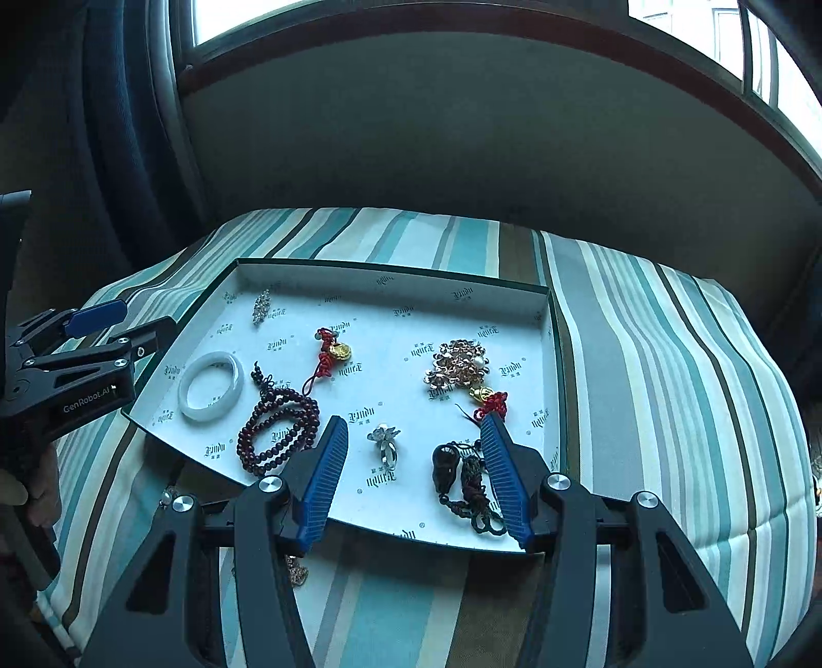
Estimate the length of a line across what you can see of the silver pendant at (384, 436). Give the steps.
Real size ≈ 2.4 cm
Edge pixels: (378, 425), (397, 457)
Apparent size = √((397 − 378)² + (457 − 425)²) = 37 px
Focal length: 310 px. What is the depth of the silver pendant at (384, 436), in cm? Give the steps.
Depth = focal length × real size / apparent size = 310 × 2.4 / 37 = 20.1 cm
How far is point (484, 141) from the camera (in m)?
0.52
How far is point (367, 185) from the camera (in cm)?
64.7
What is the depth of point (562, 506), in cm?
6.3
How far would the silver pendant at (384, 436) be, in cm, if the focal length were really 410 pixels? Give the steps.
Depth = focal length × real size / apparent size = 410 × 2.4 / 37 = 26.6 cm
